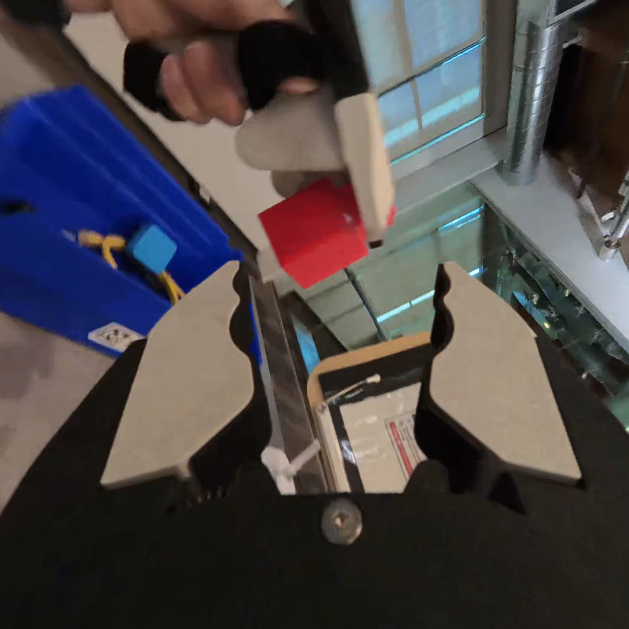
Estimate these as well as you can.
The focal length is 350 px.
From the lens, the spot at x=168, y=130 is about 2.6 m away.
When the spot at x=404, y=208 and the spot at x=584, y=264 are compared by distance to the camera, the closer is the spot at x=584, y=264.
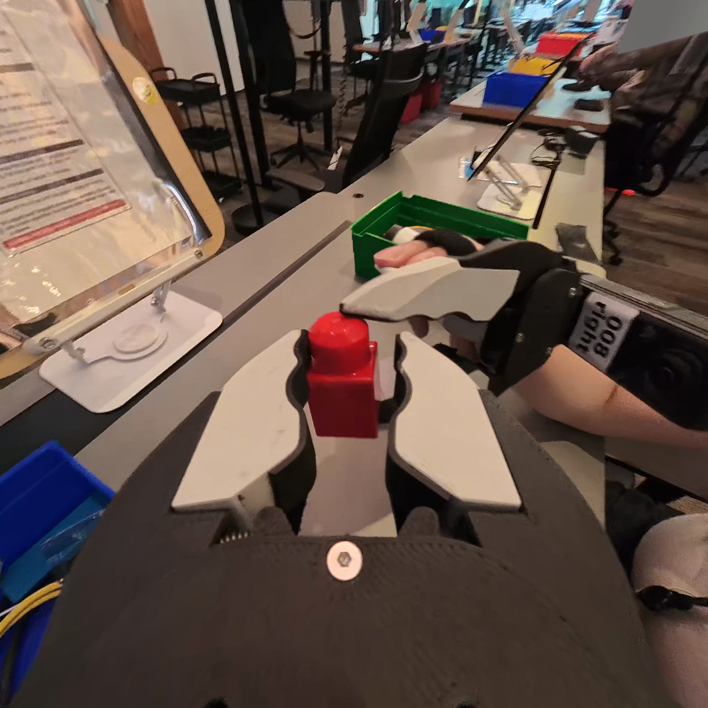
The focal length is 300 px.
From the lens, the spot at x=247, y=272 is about 0.6 m away.
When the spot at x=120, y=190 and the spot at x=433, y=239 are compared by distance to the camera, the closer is the spot at x=433, y=239.
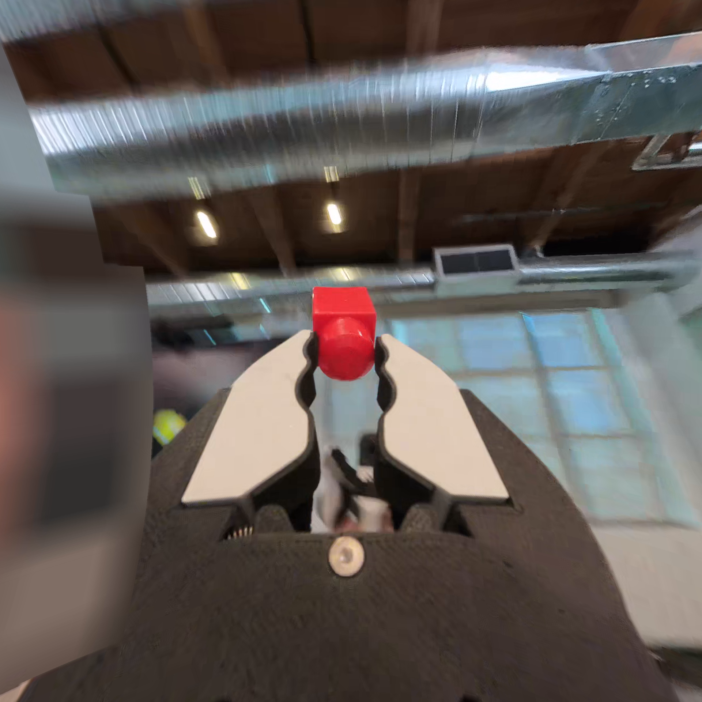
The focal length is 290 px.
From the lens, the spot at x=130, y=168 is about 1.7 m away.
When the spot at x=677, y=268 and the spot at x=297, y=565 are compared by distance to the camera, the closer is the spot at x=297, y=565.
